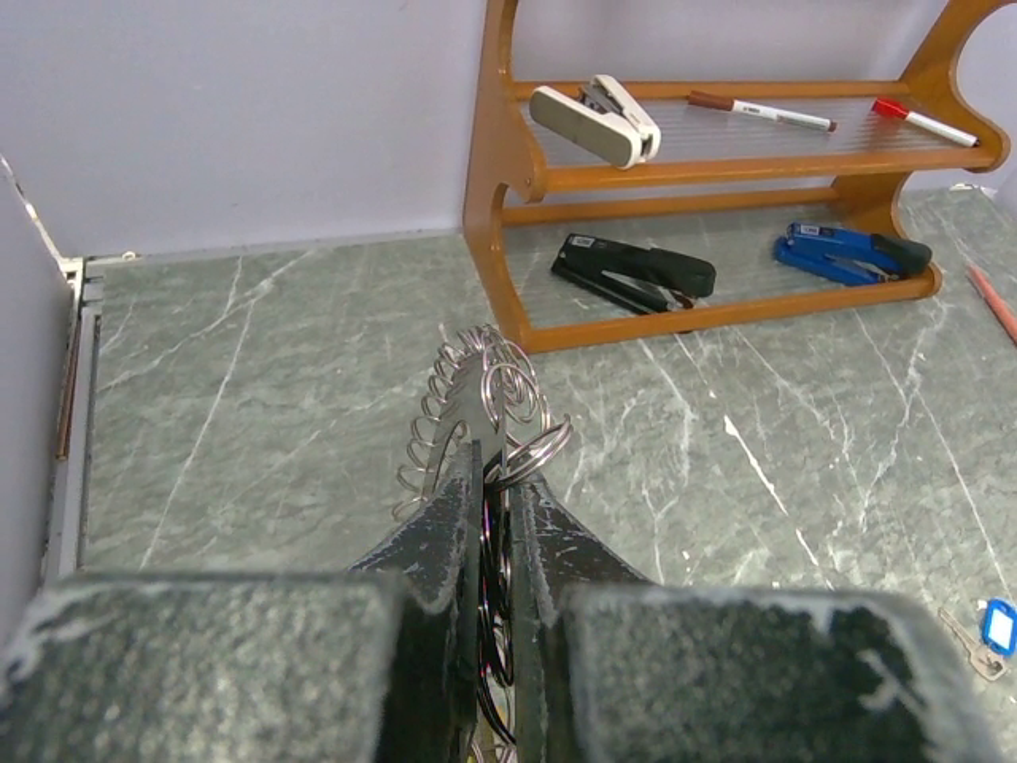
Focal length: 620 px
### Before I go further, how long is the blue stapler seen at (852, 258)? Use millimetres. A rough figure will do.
close to 157 mm

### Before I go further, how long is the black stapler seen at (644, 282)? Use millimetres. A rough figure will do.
close to 152 mm

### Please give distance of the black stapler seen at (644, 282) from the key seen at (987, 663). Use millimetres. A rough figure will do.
It's about 401 mm.

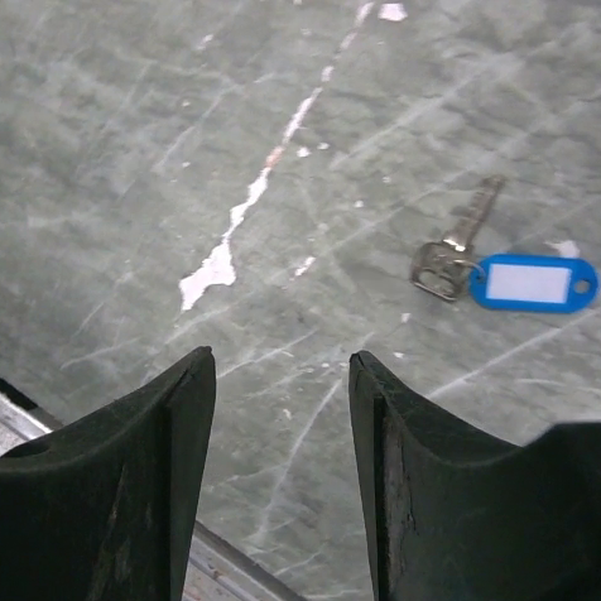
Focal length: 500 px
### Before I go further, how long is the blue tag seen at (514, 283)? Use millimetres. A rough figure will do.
close to 48 mm

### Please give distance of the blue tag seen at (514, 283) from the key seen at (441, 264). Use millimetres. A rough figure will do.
It's about 29 mm.

